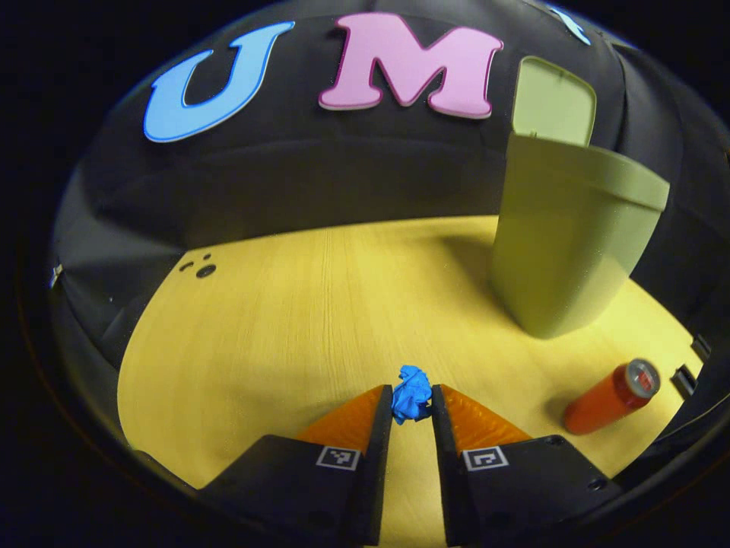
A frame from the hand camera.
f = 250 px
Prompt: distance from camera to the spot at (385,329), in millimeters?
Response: 313 mm

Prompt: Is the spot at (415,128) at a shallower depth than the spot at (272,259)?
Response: yep

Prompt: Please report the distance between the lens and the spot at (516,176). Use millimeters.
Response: 262 mm

